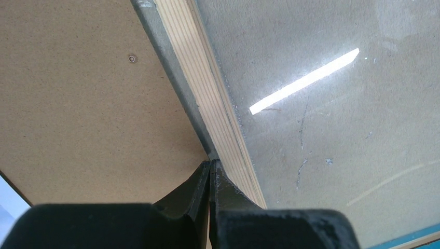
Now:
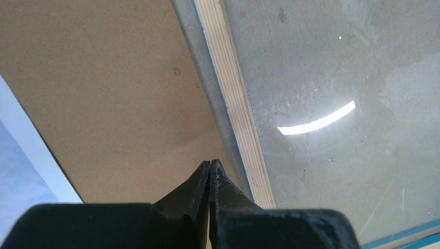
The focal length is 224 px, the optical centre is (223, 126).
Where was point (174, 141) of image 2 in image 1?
[140, 145]
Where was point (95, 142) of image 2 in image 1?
[46, 150]
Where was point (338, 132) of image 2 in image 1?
[338, 128]
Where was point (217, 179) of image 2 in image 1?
on the gripper
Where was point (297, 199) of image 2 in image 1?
[291, 204]
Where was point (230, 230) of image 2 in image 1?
on the gripper
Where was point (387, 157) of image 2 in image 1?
[397, 155]
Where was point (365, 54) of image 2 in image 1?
[372, 32]
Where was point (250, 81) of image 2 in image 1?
[228, 71]
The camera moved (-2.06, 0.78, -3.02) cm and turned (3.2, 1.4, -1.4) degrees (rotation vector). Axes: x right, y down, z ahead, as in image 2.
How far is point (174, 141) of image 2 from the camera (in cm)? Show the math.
Match in image 1: (140, 145)
Lens distortion: small
Without the rotation = (140, 145) rotated by (-3.2, -1.4, 1.4) degrees = (133, 156)
Disparity in x = 133 - 174 = -41 px
Pixels from centre = 133 - 223 = -90 px
Depth = (focal length * move right - pixels from centre * move ahead) / disparity = (224 * (-2.06) - (-90) * (-3.02)) / (-41) = (-461.44 - 271.8) / (-41) = -733.24 / (-41) = 17.9 cm
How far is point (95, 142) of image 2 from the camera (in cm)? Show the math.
Match in image 1: (46, 150)
Lens distortion: small
Without the rotation = (46, 150) rotated by (-3.2, -1.4, 1.4) degrees = (35, 159)
Disparity in x = 35 - 95 = -60 px
Pixels from centre = 35 - 223 = -188 px
Depth = (focal length * move right - pixels from centre * move ahead) / disparity = (224 * (-2.06) - (-188) * (-3.02)) / (-60) = (-461.44 - 567.76) / (-60) = -1029.2 / (-60) = 17.2 cm
